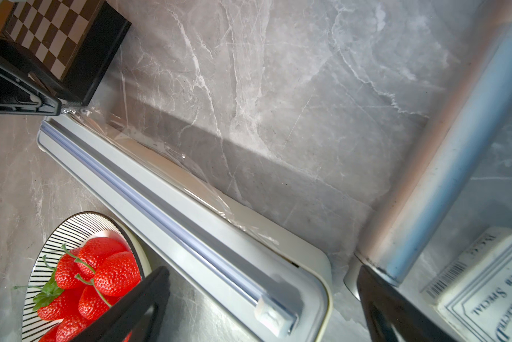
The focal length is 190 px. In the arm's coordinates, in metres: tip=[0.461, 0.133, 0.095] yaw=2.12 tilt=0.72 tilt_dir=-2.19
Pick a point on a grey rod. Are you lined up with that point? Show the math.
Grey rod: pixel (458, 132)
Going straight down, the gripper lands at: (294, 245)
Offset right in the image: about 0.110 m
Offset up in the image: about 0.074 m
Image right, in the arm's axes = (cos(yaw), sin(yaw)) = (cos(2.12), sin(2.12)) = (-0.522, 0.853)
Image up, in the arm's axes = (-sin(yaw), cos(yaw)) = (-0.853, -0.522)
Move = offset right * image right + offset up * image up = 0.110 * (-0.522, 0.853) + 0.074 * (-0.853, -0.522) = (-0.121, 0.055) m
Target = tip + move = (0.461, 0.133) + (-0.121, 0.055) = (0.340, 0.188) m
Distance to move = sqrt((-0.121)^2 + 0.055^2) = 0.133 m
Lined up (within 0.02 m)? 0.133 >= 0.02, so no
